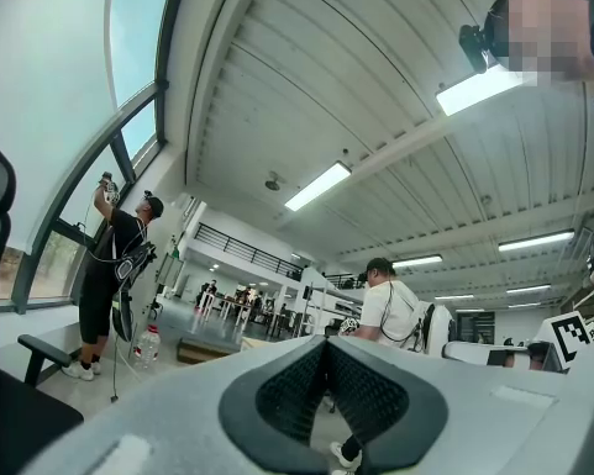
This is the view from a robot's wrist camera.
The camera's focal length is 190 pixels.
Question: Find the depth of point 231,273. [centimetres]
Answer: 492 cm

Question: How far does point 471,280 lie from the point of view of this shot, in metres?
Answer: 3.12 m

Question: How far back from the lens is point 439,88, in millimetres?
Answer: 952 mm

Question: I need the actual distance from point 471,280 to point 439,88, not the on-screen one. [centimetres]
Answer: 424 cm

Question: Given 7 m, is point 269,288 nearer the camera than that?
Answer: yep

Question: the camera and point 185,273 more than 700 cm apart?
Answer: nope

